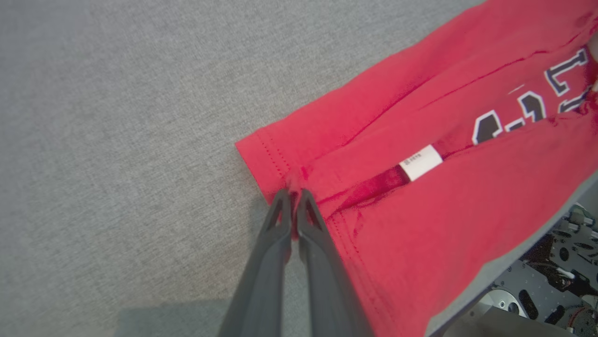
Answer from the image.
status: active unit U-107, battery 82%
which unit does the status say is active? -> the active unit is U-107.
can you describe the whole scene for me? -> a red piece of clothing with dark lettering edged in white is spread over a grey surface, with a small white tag showing in its opening. dark gripper fingers reach in from the bottom and meet at the fabric. some metal and mechanical-looking parts are visible in the lower right corner.
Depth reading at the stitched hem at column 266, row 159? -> 12.0 centimetres
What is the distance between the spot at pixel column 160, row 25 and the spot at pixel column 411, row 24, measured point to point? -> 16.5 centimetres
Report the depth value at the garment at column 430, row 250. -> 12.3 centimetres
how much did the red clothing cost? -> can't tell from the photo
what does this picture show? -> it shows a gripper at the edge of a red garment lying on a grey surface.
